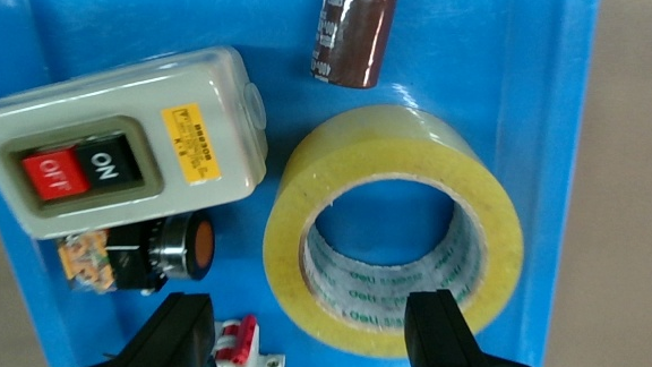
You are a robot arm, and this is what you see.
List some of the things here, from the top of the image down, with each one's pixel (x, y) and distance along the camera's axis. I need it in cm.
black push button switch: [104, 161]; 15.6 cm
yellow tape roll: [348, 305]; 20.5 cm

